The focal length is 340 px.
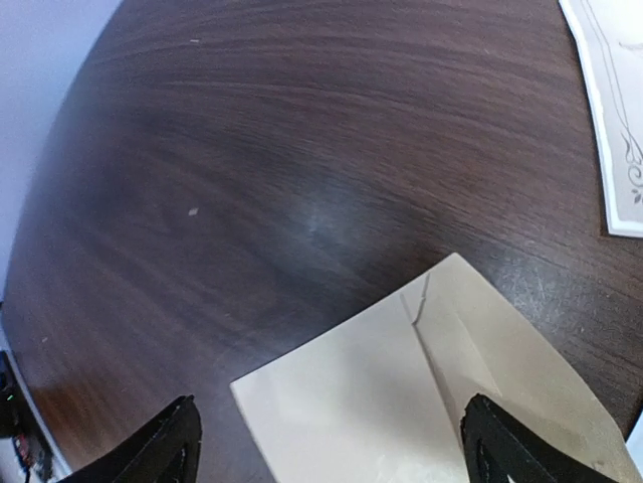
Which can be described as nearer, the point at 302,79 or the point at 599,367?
the point at 599,367

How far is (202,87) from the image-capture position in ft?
0.68

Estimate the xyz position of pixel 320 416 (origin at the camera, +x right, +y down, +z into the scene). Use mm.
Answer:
(-2, 76, 134)

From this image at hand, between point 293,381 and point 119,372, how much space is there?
0.452 ft

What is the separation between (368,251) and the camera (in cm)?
14.1

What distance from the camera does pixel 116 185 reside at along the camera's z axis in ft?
0.74

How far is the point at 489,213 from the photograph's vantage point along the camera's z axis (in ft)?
0.41

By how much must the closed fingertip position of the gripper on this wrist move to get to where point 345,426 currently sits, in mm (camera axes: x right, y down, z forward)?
(6, 24, 37)

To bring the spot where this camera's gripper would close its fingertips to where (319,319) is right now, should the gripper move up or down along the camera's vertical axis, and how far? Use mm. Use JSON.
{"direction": "up", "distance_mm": 20}

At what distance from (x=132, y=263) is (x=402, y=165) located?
0.581 ft

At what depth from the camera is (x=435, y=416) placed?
117mm

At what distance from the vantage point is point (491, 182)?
0.415 ft

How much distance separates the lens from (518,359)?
0.360 ft

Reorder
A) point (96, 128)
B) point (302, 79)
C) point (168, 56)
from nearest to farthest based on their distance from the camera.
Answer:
1. point (302, 79)
2. point (168, 56)
3. point (96, 128)

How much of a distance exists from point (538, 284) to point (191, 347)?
0.17 meters

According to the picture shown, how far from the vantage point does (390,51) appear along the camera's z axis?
156 mm

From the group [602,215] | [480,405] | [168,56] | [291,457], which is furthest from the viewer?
[168,56]

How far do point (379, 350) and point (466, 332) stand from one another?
0.04 metres

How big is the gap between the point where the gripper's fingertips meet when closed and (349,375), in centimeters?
4.2

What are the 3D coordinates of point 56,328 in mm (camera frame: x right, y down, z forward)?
(-245, 81, 235)

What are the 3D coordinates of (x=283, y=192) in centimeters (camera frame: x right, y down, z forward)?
(-2.1, -2.2, 16.3)

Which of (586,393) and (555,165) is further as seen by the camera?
(555,165)

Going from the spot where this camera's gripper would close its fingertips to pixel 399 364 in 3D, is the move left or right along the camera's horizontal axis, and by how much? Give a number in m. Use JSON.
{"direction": "right", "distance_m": 0.027}

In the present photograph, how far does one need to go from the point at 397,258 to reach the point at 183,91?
0.19m

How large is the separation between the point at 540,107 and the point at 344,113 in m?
0.09

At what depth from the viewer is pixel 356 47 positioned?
0.16 metres
